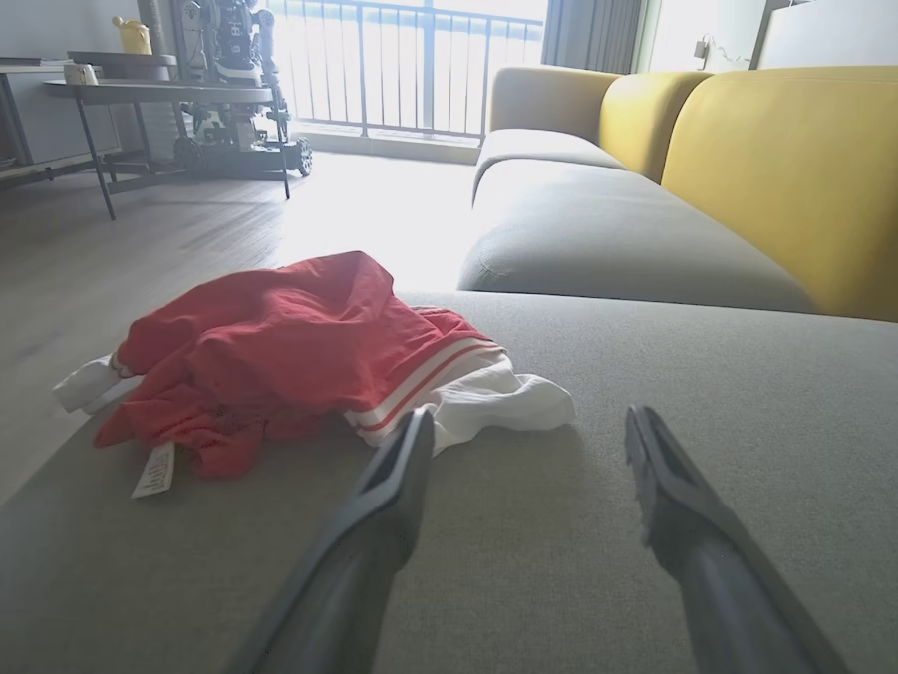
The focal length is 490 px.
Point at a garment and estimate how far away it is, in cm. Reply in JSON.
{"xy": [289, 345], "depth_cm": 26.1}
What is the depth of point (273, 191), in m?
2.365
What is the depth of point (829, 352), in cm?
45.0
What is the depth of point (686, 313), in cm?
50.7
